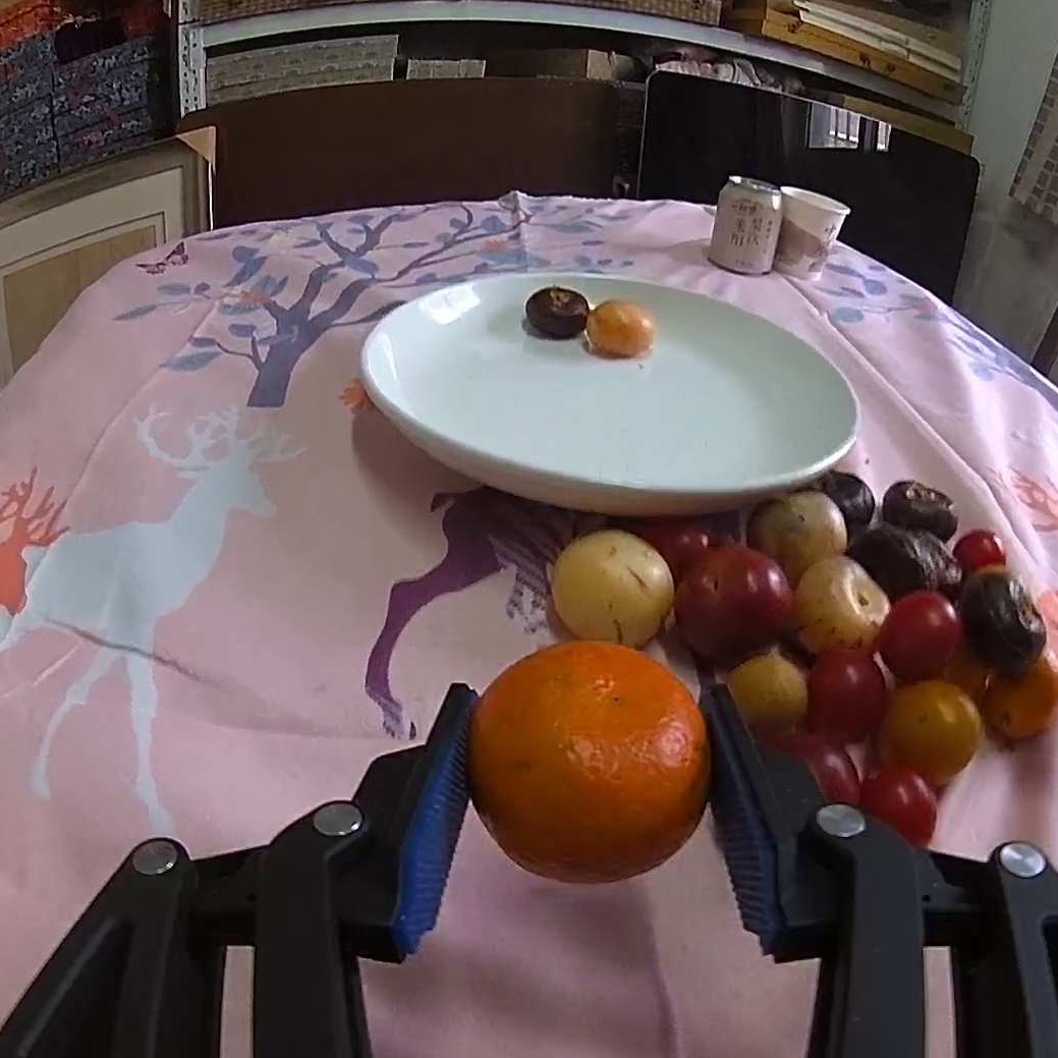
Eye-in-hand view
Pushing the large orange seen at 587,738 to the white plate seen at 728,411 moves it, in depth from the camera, farther
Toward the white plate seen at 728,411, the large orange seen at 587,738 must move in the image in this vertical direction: up.
